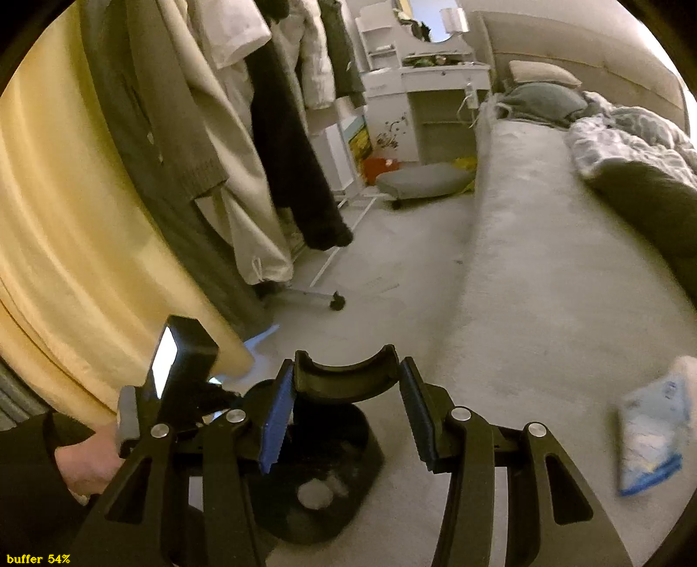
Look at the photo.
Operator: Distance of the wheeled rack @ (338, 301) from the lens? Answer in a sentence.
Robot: I'd say 33.1 inches.
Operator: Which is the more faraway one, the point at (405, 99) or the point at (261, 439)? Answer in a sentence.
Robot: The point at (405, 99) is the more distant one.
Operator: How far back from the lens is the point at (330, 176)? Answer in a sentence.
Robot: The depth is 50.5 inches.
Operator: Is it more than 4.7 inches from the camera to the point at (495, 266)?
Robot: yes
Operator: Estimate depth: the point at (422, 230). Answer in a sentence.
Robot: It's about 41.4 inches away.
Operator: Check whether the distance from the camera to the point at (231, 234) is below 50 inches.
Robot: yes
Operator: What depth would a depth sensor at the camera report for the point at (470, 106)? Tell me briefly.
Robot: Somewhere near 40.2 inches.
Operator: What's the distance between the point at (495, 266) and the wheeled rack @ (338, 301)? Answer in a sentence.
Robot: It comes to 24.5 inches.
